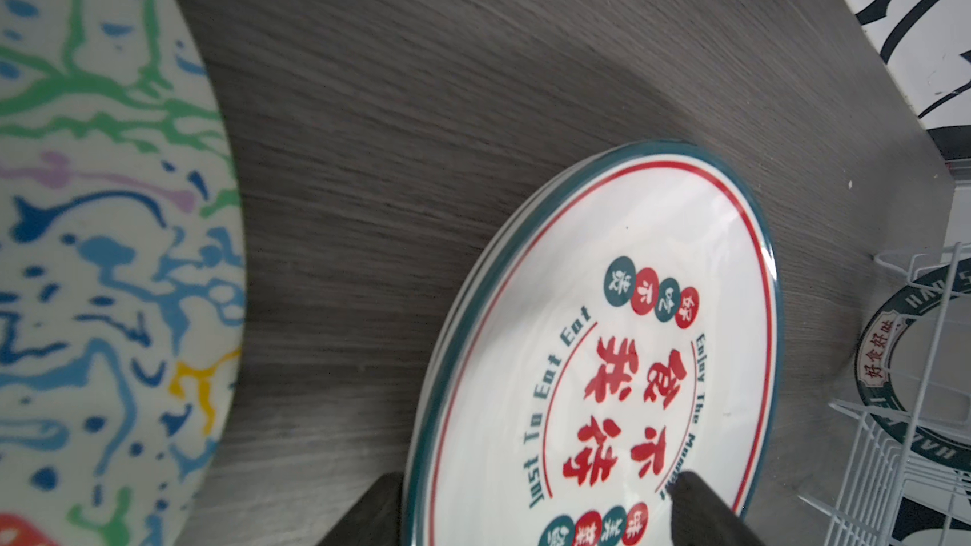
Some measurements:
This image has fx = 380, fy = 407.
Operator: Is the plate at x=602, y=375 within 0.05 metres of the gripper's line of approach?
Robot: yes
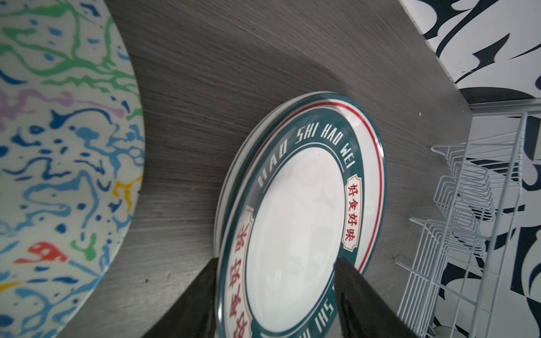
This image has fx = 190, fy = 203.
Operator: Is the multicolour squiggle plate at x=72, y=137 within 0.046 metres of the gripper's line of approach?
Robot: no
